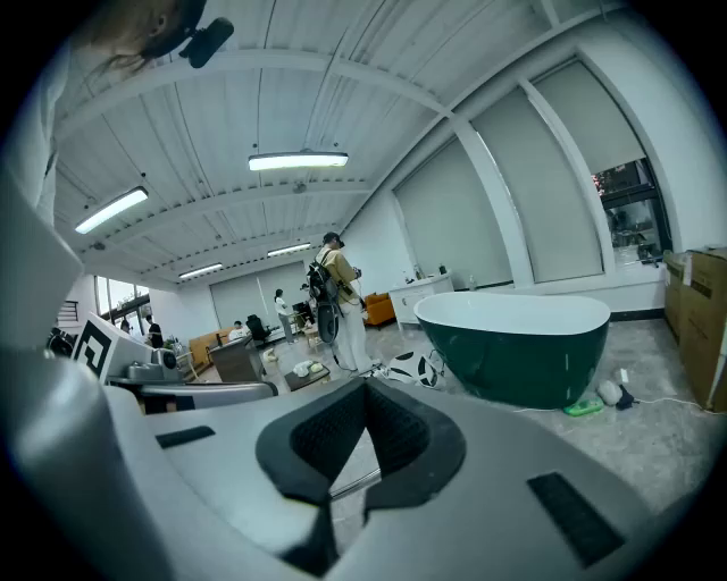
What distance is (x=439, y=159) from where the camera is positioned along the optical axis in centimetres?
205.9

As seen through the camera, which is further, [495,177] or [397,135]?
[397,135]

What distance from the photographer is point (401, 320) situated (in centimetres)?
292.8

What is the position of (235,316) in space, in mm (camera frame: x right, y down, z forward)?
(-3904, 795, 4425)

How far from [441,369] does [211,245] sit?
4863mm

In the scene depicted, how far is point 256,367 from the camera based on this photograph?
79.89 inches

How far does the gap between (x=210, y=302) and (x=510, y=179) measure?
696.1 cm

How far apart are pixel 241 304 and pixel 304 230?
2.94m

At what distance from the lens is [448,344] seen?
1002mm

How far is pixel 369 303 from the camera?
11.987 feet

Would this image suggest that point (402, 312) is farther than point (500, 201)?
Yes

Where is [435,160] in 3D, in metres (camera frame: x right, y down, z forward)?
(1.057, -1.946, 2.114)

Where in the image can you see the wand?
[354,482]

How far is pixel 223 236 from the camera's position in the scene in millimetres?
3034

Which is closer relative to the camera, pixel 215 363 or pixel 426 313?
pixel 426 313

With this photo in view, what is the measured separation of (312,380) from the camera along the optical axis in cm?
114.0

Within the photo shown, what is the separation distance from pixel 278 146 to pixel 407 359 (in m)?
2.80

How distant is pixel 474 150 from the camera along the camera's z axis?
5.007 ft
